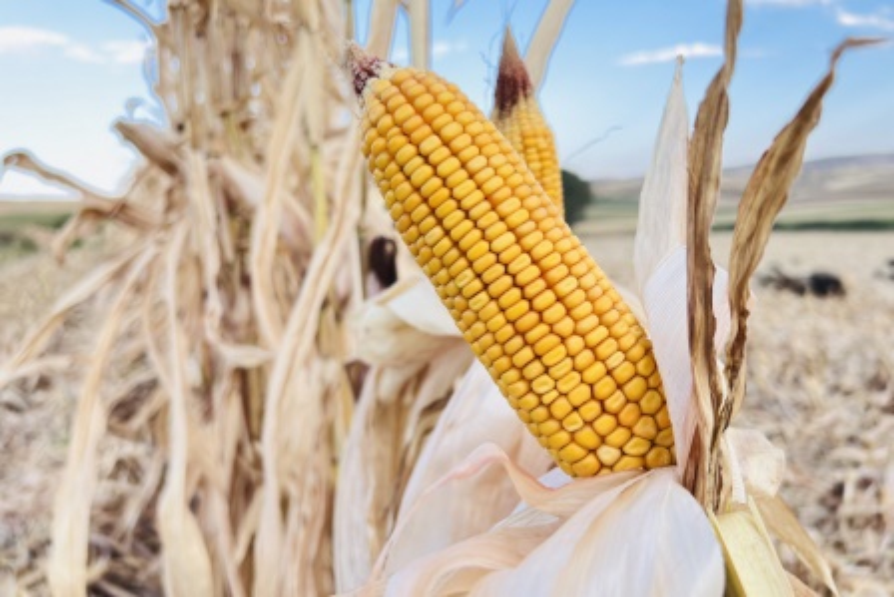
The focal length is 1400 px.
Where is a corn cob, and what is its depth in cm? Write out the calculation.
Location: (511, 272)
Edge pixels: (356, 48), (643, 464)
Size in pixels = √((643 − 356)² + (464 − 48)²) = 505 px
True size ≈ 19.6 cm
Distance = focal length × true size / size in pixels = 1400 × 19.6 / 505 = 54.3 cm
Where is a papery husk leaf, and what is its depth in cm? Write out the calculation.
Location: (765, 214)
Edge pixels: (725, 418), (845, 42)
Size in pixels = √((845 − 725)² + (418 − 42)²) = 395 px
True size ≈ 14.6 cm
Distance = focal length × true size / size in pixels = 1400 × 14.6 / 395 = 51.7 cm
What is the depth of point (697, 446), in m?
0.523
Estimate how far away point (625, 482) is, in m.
0.542
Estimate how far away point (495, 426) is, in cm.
67.6
